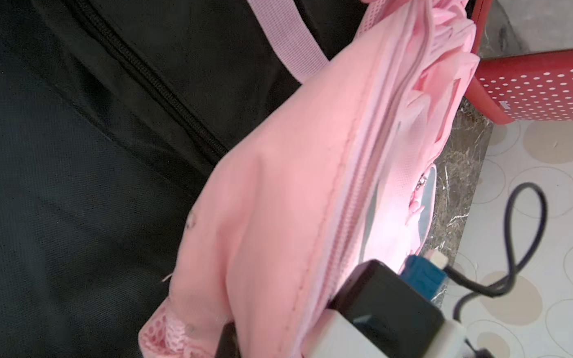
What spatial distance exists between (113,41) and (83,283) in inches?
5.16

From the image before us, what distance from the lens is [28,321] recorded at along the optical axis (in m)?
0.130

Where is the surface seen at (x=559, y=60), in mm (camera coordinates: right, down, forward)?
(355, -147, 409)

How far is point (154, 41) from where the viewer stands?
15.3cm

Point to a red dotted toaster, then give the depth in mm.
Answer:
[549, 92], 470 mm

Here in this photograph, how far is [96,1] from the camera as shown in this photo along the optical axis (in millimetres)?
129

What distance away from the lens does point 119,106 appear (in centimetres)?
14.7

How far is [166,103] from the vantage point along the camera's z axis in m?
0.160

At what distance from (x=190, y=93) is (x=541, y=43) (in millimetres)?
494

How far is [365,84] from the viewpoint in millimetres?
87

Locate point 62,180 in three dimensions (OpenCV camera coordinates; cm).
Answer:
(-12.3, 0.1, 13.6)

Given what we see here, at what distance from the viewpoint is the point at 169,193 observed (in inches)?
6.97

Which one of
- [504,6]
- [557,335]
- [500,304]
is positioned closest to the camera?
[504,6]

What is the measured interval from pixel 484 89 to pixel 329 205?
1.814 ft

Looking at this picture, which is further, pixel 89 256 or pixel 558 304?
pixel 558 304

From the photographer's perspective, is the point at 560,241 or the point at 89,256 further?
the point at 560,241

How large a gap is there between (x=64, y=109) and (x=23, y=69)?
23mm

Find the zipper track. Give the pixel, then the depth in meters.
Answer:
[351,198], 0.082 meters

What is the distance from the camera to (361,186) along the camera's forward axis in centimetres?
8.4
